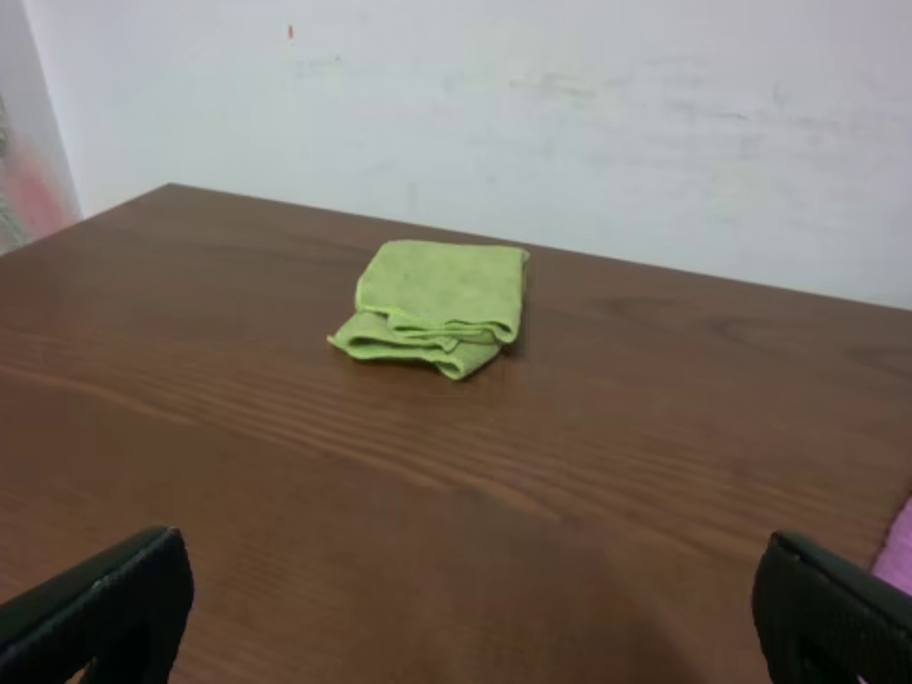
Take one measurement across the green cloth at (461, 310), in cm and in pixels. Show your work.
Actual span ≈ 11.6 cm
Edges: (357, 299), (519, 317)
Apparent span = sqrt((519 - 357)^2 + (317 - 299)^2) = 163 px
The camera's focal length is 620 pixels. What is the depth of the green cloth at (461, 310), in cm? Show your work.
Distance = focal length * actual span / apparent span = 620 * 11.6 / 163 = 44.1 cm
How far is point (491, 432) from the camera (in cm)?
38.0
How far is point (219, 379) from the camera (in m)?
0.409
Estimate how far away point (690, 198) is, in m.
0.589
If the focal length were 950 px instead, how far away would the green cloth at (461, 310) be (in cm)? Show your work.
Distance = focal length * actual span / apparent span = 950 * 11.6 / 163 = 67.6 cm
